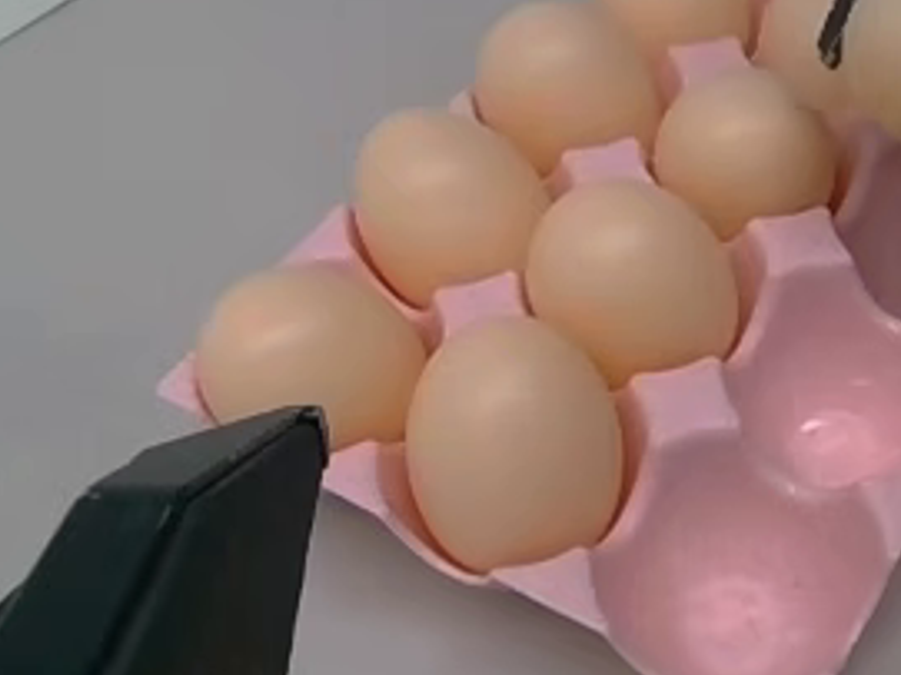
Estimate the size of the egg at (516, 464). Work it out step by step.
Physical size ≈ 4.2 cm
Opposite edges: (481, 323), (541, 561)
Size in the image = sqrt((541 - 481)^2 + (561 - 323)^2) = 245 px
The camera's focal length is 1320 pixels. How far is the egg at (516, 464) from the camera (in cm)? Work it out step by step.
Depth = focal length * physical size / size in the image = 1320 * 4.2 / 245 = 22.6 cm
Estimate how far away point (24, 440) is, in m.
0.268
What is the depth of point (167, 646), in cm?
7.0
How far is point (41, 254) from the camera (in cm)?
30.6
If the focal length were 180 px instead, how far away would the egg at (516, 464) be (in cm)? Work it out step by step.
Depth = focal length * physical size / size in the image = 180 * 4.2 / 245 = 3.1 cm
